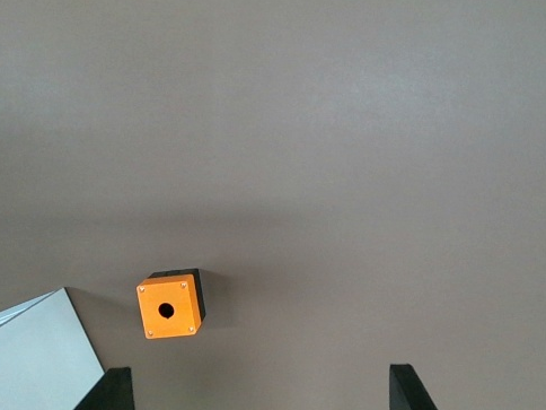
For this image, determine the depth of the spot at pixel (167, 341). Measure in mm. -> Roughly 673 mm from the viewpoint.
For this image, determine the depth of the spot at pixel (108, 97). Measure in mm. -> Roughly 626 mm from the viewpoint.
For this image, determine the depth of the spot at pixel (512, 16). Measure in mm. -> Roughly 563 mm from the viewpoint.
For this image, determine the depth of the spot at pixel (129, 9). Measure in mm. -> Roughly 606 mm from the viewpoint.
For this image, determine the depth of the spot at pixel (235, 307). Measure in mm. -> Roughly 656 mm from the viewpoint.
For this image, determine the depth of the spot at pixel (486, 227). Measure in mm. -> Roughly 606 mm from the viewpoint.
